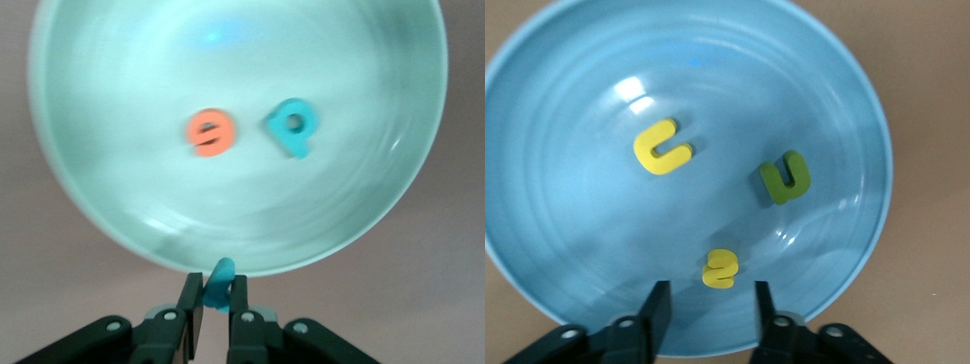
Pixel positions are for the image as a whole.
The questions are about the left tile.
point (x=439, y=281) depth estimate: 0.255 meters
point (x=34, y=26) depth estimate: 0.153 meters
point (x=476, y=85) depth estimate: 0.181 meters
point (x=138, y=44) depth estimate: 0.155 meters
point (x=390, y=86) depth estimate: 0.170 meters
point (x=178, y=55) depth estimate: 0.160 meters
